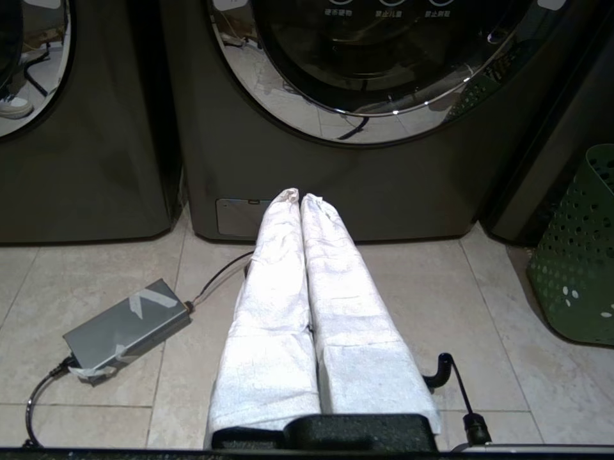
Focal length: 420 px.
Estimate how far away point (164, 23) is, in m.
0.628
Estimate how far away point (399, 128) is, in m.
0.739
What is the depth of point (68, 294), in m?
0.879
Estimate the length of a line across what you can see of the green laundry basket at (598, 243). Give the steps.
Real size ≈ 37.2 cm
Edge pixels: (598, 145), (598, 344)
Apparent size = 344 - 145 = 199 px
